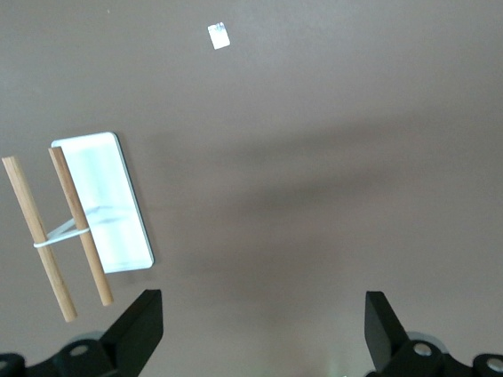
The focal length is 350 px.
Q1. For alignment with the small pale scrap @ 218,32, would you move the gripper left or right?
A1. Left

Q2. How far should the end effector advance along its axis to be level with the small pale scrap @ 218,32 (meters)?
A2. 0.353 m

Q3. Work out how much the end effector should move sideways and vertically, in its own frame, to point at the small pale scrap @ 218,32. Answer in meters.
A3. Left 0.090 m, up 0.227 m

